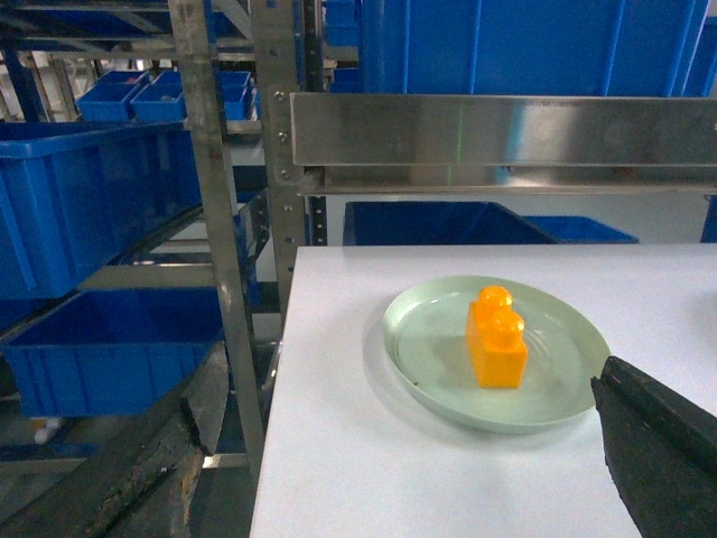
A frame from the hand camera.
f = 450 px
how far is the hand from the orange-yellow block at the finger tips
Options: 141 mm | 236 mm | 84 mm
236 mm
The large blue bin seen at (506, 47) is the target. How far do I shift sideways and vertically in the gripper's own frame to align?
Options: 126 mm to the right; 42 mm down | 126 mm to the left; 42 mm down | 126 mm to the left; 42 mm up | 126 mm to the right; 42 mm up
126 mm to the right; 42 mm up
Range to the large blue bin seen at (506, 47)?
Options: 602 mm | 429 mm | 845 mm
429 mm
